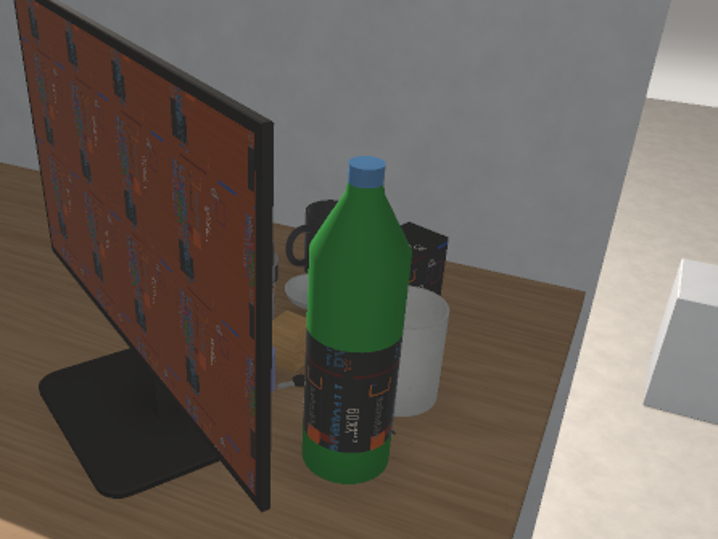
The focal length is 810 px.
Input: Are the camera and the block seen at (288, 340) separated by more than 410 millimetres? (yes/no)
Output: yes
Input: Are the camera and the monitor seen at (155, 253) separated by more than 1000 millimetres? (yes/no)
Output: no
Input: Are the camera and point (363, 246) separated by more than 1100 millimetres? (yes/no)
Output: no
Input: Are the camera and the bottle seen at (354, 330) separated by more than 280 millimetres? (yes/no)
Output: yes
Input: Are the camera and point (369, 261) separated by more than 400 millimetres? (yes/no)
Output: yes
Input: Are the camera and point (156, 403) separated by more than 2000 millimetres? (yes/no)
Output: no
